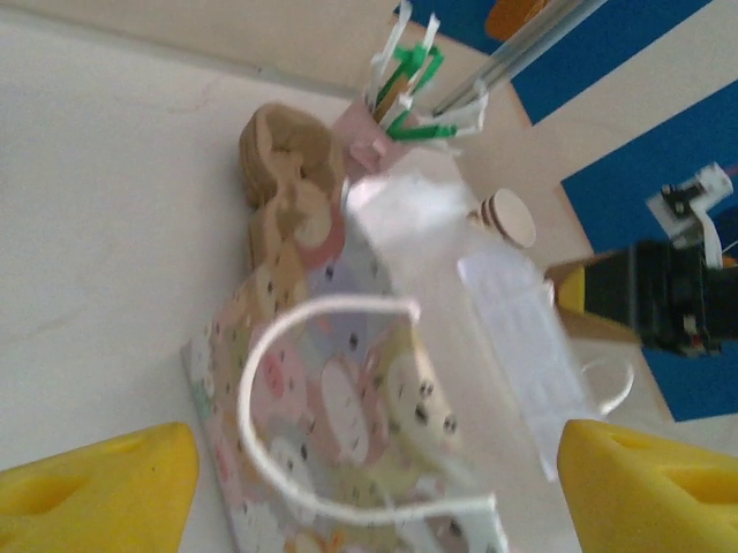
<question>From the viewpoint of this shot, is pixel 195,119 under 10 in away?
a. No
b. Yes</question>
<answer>a</answer>
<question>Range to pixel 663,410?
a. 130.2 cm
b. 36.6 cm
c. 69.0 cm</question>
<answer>c</answer>
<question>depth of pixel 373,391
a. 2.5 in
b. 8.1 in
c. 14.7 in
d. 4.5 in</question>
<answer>b</answer>
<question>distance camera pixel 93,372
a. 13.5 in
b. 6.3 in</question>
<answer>a</answer>
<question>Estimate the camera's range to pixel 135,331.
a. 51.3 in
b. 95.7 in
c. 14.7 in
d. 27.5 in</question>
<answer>c</answer>
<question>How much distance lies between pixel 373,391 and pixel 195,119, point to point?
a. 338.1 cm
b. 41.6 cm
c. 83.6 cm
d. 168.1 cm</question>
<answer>b</answer>
